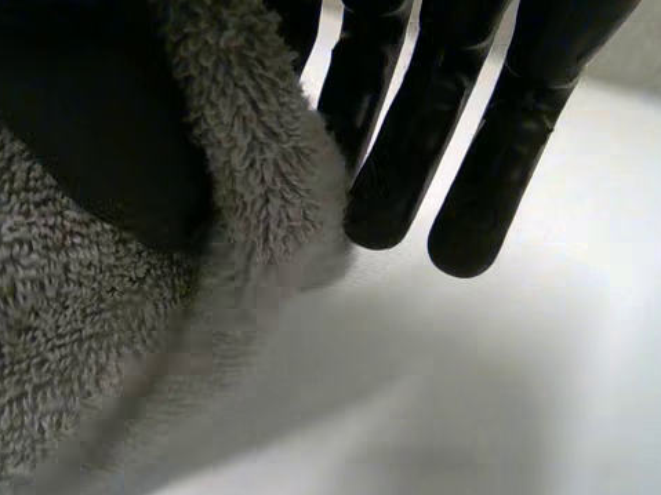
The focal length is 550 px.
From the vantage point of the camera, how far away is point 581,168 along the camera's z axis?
1.180 ft

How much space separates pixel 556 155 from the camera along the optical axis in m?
0.373

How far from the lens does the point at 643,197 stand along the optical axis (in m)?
0.335

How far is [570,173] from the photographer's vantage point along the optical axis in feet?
1.148

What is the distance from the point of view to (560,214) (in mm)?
299
